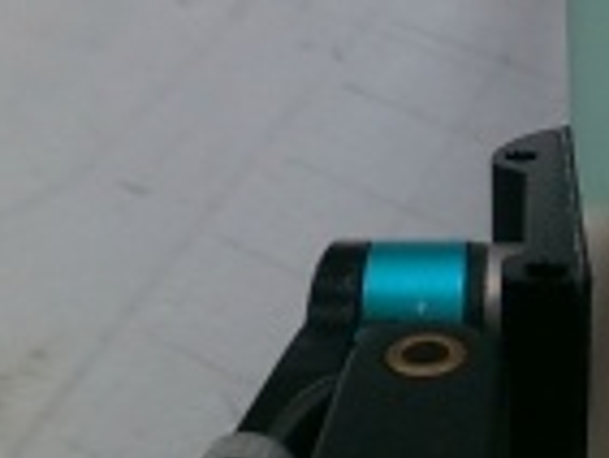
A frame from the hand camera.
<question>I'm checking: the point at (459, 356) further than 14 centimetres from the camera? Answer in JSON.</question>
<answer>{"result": false}</answer>
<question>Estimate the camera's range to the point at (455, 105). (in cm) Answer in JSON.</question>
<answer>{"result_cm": 17.9}</answer>
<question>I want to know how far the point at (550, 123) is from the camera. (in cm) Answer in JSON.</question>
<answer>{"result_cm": 17.3}</answer>
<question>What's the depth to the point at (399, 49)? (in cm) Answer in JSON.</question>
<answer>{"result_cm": 18.9}</answer>
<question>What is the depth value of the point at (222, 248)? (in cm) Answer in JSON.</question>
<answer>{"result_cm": 17.0}</answer>
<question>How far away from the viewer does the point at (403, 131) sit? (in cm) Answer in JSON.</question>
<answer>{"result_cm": 17.8}</answer>
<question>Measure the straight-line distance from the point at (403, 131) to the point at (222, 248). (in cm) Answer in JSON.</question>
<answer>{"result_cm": 3.9}</answer>
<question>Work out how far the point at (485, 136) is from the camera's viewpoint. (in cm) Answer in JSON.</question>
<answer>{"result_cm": 17.4}</answer>
